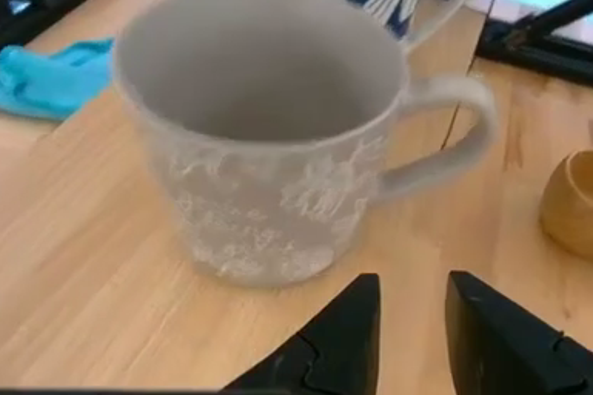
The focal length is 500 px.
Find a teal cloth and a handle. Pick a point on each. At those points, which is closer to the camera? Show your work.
Teal cloth: at (34, 85), depth ≈ 44.6 cm
Handle: at (438, 91), depth ≈ 20.7 cm
Comparison: 20.7 < 44.6
Closer: handle
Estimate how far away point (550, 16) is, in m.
0.593
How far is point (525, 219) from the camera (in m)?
0.470
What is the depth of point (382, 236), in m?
0.433
